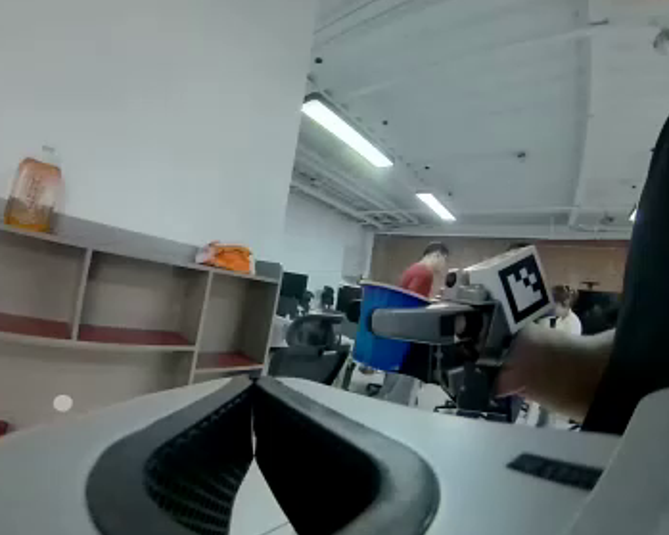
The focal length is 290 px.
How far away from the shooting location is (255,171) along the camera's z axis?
0.952 m

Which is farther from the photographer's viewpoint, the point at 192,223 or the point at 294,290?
the point at 294,290

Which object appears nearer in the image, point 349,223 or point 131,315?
point 131,315

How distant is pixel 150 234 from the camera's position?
66.9 cm

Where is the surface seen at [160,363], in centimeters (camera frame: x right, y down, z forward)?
(-48.9, 29.7, 72.6)

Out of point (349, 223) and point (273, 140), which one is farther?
point (349, 223)

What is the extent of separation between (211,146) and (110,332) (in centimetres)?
62.8

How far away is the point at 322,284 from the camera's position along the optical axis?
15.992ft

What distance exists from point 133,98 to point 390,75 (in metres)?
2.045

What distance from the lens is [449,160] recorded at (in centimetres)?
329.2

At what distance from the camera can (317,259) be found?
186.00 inches

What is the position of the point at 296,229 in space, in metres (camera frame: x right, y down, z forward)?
(-0.570, -0.583, 4.375)

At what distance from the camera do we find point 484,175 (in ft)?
11.423

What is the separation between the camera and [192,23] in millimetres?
674

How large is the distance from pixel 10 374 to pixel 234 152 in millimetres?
923

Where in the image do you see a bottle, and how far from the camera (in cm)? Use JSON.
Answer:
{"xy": [37, 192], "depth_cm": 37.4}

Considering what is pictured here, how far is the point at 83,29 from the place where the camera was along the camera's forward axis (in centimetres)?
41.9

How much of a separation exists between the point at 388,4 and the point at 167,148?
163.2 cm
